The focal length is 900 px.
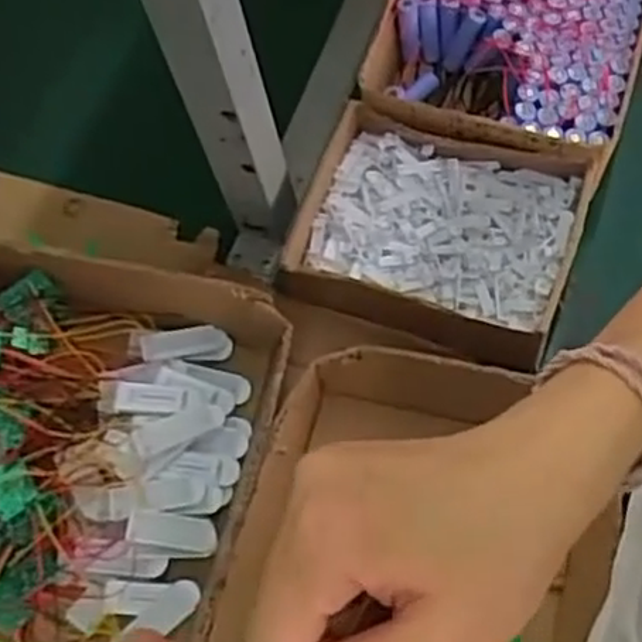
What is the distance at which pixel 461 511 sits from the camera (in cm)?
27.4

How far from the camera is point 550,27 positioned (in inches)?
29.46

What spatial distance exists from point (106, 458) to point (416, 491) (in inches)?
15.76

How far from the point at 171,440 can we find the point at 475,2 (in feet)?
1.477

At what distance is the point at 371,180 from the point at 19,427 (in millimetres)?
319

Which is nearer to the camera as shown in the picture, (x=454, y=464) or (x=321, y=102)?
(x=454, y=464)

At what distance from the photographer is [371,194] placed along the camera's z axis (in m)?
0.734

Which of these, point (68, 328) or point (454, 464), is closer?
point (454, 464)

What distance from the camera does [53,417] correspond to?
651mm

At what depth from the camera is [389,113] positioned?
0.725 m

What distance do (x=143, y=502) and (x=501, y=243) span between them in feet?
1.096

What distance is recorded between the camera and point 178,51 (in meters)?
0.559

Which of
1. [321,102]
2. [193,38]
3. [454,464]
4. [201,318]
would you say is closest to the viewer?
[454,464]

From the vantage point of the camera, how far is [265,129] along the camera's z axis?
641mm

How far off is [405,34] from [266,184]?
8.53 inches

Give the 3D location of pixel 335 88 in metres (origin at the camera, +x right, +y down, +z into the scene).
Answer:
(0.015, -0.223, 0.850)

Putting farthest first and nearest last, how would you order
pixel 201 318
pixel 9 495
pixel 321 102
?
1. pixel 321 102
2. pixel 201 318
3. pixel 9 495

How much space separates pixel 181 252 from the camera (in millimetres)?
775

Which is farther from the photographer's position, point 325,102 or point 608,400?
point 325,102

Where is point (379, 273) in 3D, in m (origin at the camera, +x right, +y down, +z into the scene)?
(0.048, -0.038, 0.718)

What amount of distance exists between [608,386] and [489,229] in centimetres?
44.2

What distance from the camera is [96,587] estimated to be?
0.624m

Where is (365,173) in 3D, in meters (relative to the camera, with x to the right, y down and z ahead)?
(0.038, -0.124, 0.743)
